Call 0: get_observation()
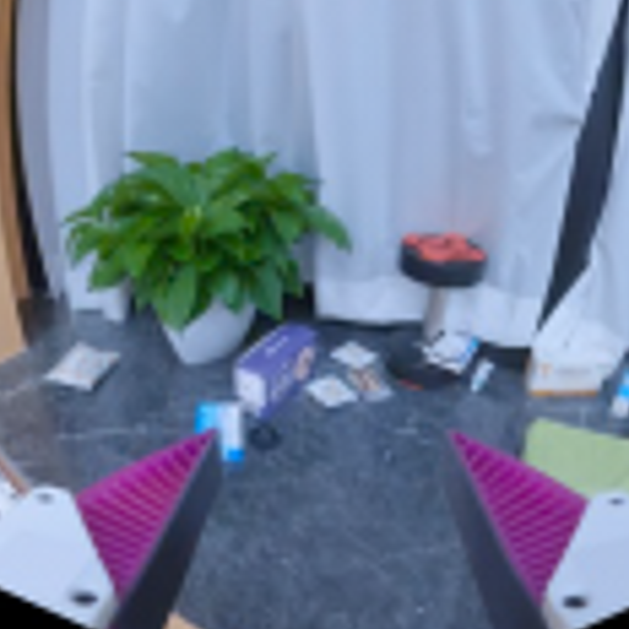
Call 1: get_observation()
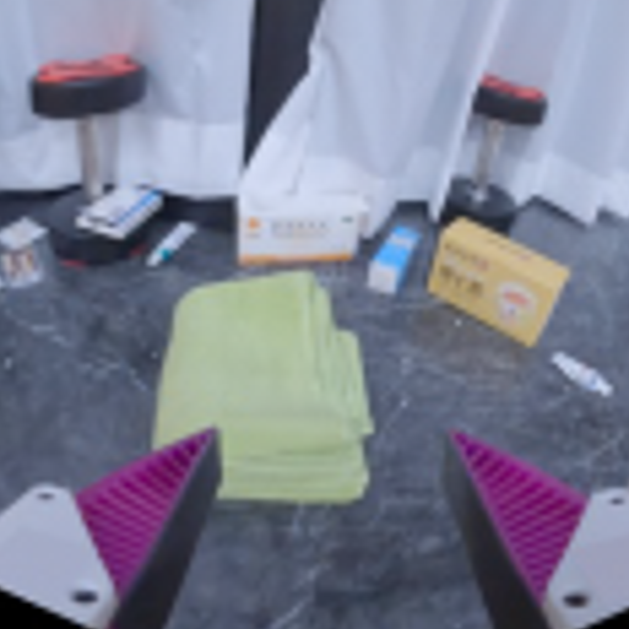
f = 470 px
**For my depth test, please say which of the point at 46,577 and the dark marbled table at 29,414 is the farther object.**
It would be the dark marbled table at 29,414.

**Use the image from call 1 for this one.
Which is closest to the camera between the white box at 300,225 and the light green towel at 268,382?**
the light green towel

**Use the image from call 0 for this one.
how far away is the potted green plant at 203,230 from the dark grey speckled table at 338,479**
It comes to 41.6 centimetres.

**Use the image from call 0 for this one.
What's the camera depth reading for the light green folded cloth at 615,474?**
Roughly 62.8 centimetres from the viewpoint.

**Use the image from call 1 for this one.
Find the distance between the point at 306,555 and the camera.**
About 35.5 centimetres.

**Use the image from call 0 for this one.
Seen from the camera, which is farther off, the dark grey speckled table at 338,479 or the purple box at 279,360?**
The purple box is further.

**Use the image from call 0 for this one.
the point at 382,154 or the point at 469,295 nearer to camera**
The point at 382,154 sits closer.

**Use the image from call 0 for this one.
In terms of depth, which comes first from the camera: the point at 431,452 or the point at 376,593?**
The point at 376,593, by the look of it.

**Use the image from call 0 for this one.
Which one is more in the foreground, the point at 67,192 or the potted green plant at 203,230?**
That's the potted green plant at 203,230.

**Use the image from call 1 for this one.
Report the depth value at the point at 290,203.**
The point at 290,203 sits about 64.5 centimetres away.

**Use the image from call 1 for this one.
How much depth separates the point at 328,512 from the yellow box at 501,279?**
Something like 17.5 centimetres.

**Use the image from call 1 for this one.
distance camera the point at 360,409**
Approximately 45.0 centimetres.

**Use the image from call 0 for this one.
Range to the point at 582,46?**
Estimated at 59.4 centimetres.

